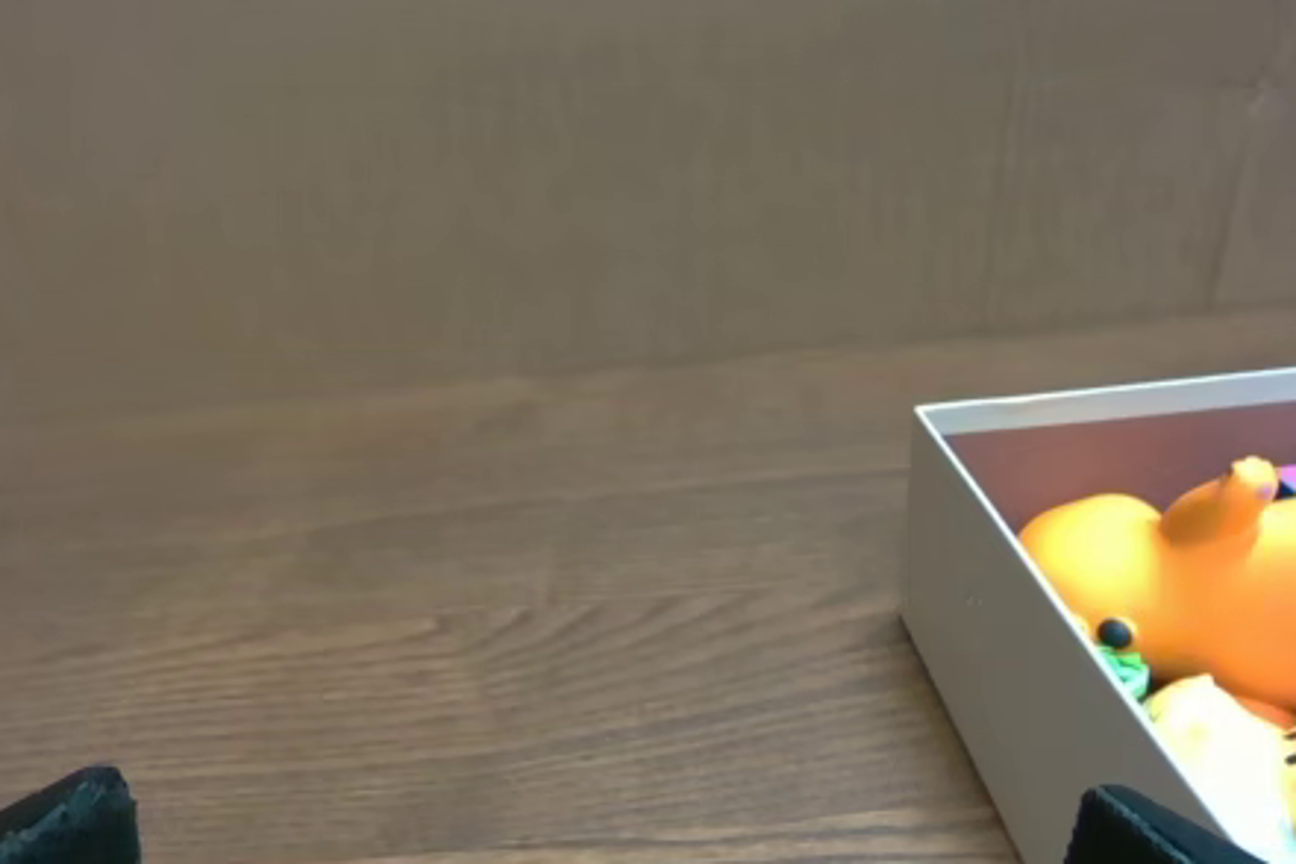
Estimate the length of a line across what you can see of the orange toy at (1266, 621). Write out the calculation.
Actual size ≈ 5.9 cm
Edge pixels: (1255, 701), (1285, 500)
Size in pixels = √((1285 − 1255)² + (701 − 500)²) = 203 px
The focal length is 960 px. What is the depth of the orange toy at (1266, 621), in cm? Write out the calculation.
Depth = focal length × actual size / size in pixels = 960 × 5.9 / 203 = 27.9 cm
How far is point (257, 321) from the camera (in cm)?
59.1
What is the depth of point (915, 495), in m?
0.338
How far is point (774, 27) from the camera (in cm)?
51.0
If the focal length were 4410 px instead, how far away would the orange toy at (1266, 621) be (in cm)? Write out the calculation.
Depth = focal length × actual size / size in pixels = 4410 × 5.9 / 203 = 128.2 cm
